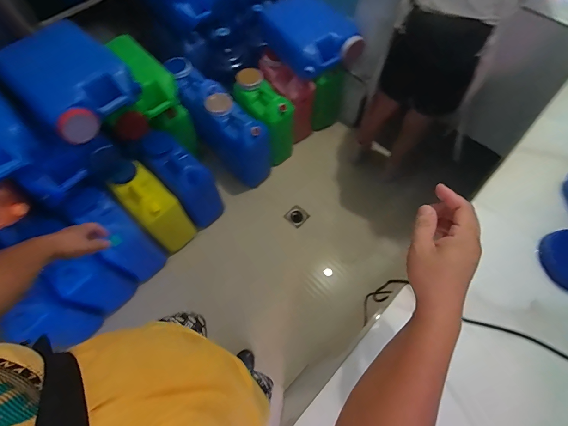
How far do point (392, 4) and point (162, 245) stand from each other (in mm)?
1412

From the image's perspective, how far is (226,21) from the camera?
6.077ft

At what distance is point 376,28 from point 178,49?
1096 mm

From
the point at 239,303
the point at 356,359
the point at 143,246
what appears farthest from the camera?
the point at 239,303

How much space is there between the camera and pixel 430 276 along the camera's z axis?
1.138 feet

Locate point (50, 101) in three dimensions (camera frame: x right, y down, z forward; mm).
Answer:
(-784, -373, 1023)

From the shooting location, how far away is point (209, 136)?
144.2 cm

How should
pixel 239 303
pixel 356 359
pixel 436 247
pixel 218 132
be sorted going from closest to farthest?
pixel 436 247
pixel 356 359
pixel 218 132
pixel 239 303

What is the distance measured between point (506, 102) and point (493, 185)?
2.091ft

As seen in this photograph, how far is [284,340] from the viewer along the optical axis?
1.43 m

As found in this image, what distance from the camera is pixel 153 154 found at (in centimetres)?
126.1

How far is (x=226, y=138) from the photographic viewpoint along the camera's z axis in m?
1.41

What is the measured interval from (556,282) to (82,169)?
1.36 meters

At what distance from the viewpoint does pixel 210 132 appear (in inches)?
56.41

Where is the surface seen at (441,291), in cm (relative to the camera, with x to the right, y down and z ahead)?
(17.6, 8.7, 34.1)

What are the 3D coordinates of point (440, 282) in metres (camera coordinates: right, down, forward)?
(0.175, 0.078, 0.342)

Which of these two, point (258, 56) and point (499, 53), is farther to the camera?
point (258, 56)

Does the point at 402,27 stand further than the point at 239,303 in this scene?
No

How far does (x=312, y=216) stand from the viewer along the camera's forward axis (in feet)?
5.21

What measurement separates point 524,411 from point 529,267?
24.7cm

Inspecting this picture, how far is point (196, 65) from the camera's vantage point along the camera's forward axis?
1.65 meters

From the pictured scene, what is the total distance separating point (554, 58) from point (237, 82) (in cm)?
119.6

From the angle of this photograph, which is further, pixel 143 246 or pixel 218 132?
pixel 218 132
